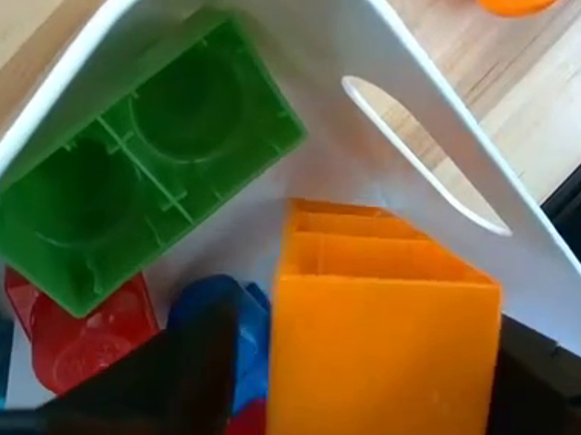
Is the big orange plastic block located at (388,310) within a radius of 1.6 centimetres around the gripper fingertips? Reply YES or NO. NO.
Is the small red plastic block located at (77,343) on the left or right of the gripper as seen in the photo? Left.
